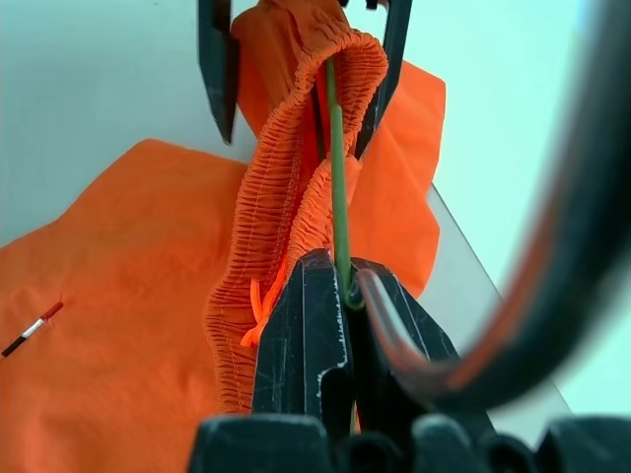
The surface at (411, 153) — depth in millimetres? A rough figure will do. 295 millimeters
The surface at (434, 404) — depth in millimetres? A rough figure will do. 64 millimeters
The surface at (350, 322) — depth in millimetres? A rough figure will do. 74 millimeters
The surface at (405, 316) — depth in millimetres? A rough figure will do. 75 millimeters
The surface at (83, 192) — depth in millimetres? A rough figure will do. 224 millimeters
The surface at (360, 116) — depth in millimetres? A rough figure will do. 131 millimeters
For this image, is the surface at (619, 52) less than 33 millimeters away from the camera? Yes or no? no
